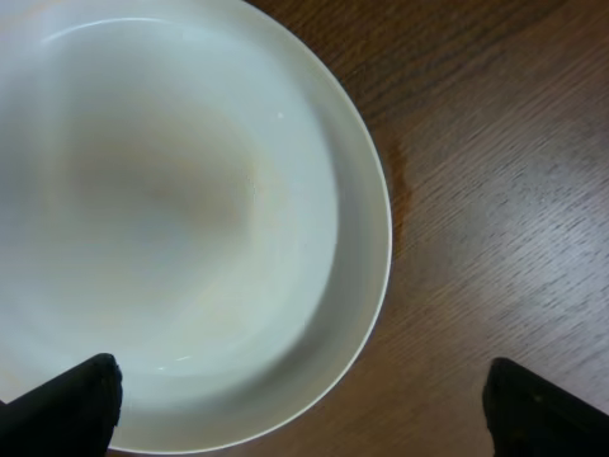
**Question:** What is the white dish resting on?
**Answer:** A dark brown wooden surface

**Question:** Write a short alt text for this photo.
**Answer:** A shiny white plate on brown wood, seen from above with two black gripper tips at the bottom edge.

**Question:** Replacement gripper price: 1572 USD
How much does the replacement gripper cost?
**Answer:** 1572 USD

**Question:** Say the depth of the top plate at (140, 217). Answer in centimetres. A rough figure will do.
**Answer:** 18 cm

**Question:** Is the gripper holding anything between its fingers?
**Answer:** No, the gripper's fingers are open and nothing is held between them.

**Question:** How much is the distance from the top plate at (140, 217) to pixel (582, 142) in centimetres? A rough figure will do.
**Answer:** 19 cm

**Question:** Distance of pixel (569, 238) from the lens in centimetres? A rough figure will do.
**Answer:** 19 cm

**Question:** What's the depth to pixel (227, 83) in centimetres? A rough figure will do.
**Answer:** 16 cm

